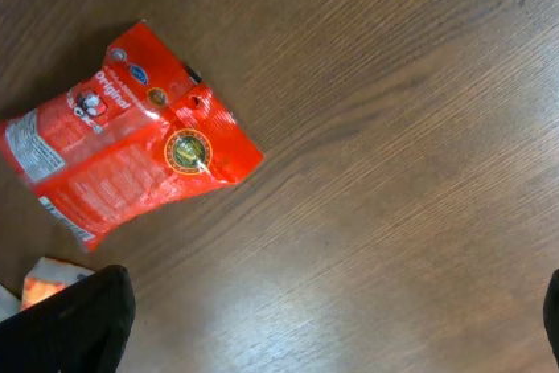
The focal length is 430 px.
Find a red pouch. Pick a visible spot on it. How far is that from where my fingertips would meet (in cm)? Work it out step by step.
Where the fingertips would meet: pixel (336, 291), depth ≈ 9.5 cm
Red pouch: pixel (134, 143), depth ≈ 25.5 cm
Forward = object depth - fingertip depth = 25.5 - 9.5 = 16.0 cm
Right of the fingertips ≈ -12.1 cm
Down from the fingertips ≈ -2.9 cm
Distance = √(forward² + right² + down²) = √(16.0² + (-12.1)² + (-2.9)²) = 20.3 cm
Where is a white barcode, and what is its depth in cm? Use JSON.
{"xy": [81, 233], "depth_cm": 29.3}
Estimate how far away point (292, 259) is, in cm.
32.4
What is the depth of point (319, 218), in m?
0.307
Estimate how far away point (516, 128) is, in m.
0.267
